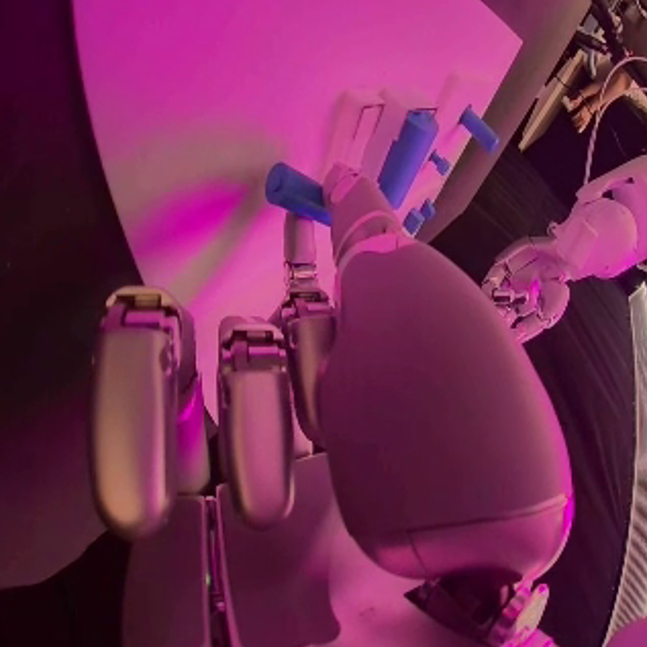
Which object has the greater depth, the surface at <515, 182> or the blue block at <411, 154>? surface at <515, 182>
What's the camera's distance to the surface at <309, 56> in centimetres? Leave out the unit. 9
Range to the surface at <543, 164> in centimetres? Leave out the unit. 166
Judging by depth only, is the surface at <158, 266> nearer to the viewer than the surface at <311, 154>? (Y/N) Y
